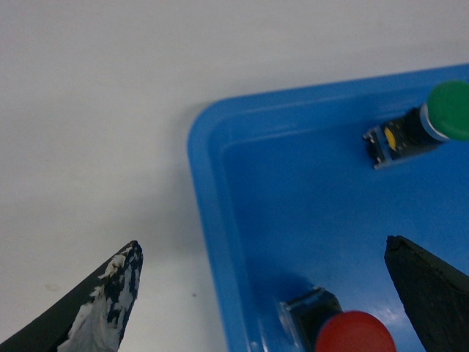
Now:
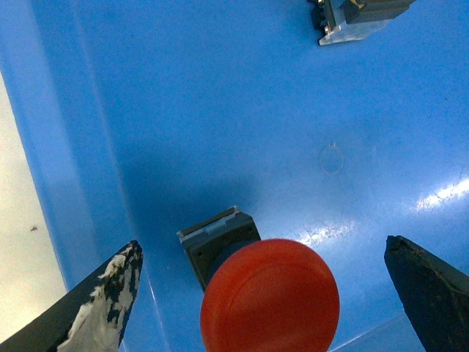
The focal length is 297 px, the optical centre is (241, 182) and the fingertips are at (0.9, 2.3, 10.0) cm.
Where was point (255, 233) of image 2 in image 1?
[338, 306]
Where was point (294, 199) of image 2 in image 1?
[363, 281]
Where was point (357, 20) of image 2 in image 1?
[399, 157]
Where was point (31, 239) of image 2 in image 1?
[191, 302]
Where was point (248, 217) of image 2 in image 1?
[332, 294]
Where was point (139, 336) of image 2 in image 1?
out of view
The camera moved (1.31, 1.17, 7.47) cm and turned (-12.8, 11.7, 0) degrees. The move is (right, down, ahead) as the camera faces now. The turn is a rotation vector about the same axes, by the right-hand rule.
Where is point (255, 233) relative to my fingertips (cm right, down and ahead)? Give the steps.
Match in image 1: (338, 306)
Lens distortion: small, but the parallax is too slight for a reliable depth
Depth ≈ 11.1 cm
Right of the camera = (x − centre x) × depth ÷ focal length = (255 − 241) × 11.1 ÷ 297 = 0.5 cm
Down from the camera = (y − centre y) × depth ÷ focal length = (233 − 182) × 11.1 ÷ 297 = 1.9 cm
Offset = (right, down, depth) − fingertips = (0.5, 1.9, 11.1) − (0.9, 2.3, 10.0) = (-0.4, -0.4, 1.1) cm
Would the fingertips close on that exact spot? maybe
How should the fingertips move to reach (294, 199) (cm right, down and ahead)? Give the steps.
Match in image 1: (363, 281)
Lens distortion: small
Corrected for the turn = (363, 281) rotated by (12.8, -11.7, 0) degrees = (293, 208)
Shift in y = 208 − 199 = 9 px, too small to triangulate
Depth ≈ 15.2 cm
Right of the camera = (x − centre x) × depth ÷ focal length = (294 − 241) × 15.2 ÷ 297 = 2.7 cm
Down from the camera = (y − centre y) × depth ÷ focal length = (199 − 182) × 15.2 ÷ 297 = 0.9 cm
Offset = (right, down, depth) − fingertips = (2.7, 0.9, 15.2) − (0.9, 2.3, 10.0) = (1.8, -1.4, 5.2) cm
Would the fingertips close on that exact spot? no
